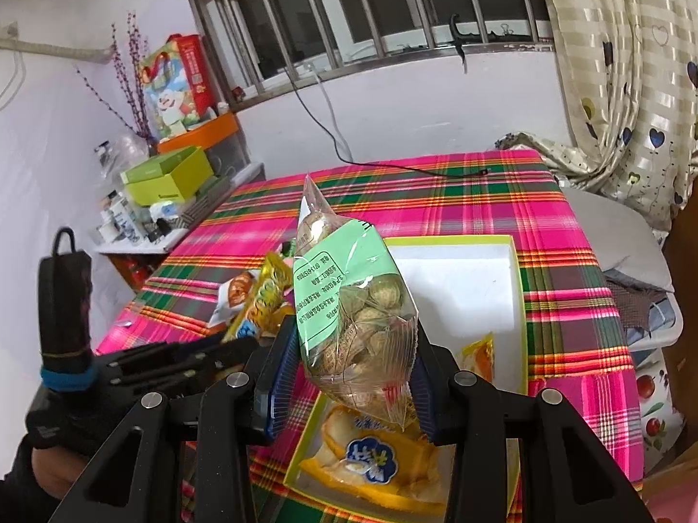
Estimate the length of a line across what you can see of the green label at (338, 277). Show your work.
Physical span ≈ 4.6 cm
Endpoints: (295, 309), (384, 244)
Apparent span = sqrt((384 - 295)^2 + (309 - 244)^2) = 110 px
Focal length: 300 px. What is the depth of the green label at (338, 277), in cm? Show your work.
Depth = focal length * physical span / apparent span = 300 * 4.6 / 110 = 12.5 cm
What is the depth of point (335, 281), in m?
0.12
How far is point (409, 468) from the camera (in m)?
0.14
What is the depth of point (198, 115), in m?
0.79
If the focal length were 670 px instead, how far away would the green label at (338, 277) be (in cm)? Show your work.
Depth = focal length * physical span / apparent span = 670 * 4.6 / 110 = 28.0 cm
